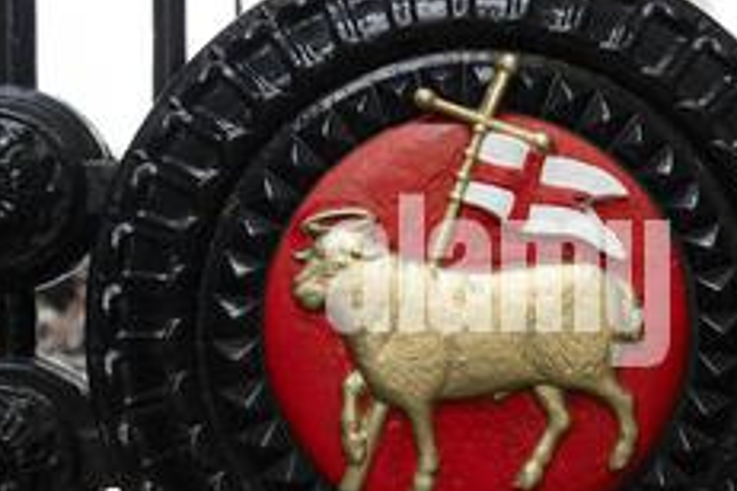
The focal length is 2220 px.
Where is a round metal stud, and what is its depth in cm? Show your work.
Location: (4, 189)
Edge pixels: (1, 288), (4, 90)
Size in pixels = sqrt((4 - 1)^2 + (288 - 90)^2) = 198 px
Actual size: about 12.7 cm
Depth = focal length * actual size / size in pixels = 2220 * 12.7 / 198 = 142.4 cm
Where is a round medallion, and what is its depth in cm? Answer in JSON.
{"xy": [473, 329], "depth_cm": 140.5}
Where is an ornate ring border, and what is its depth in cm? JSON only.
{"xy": [371, 43], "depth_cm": 141.9}
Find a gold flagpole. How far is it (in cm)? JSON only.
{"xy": [448, 224], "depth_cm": 140.6}
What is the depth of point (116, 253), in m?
1.417
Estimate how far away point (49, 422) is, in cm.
145.1
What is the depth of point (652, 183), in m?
1.428
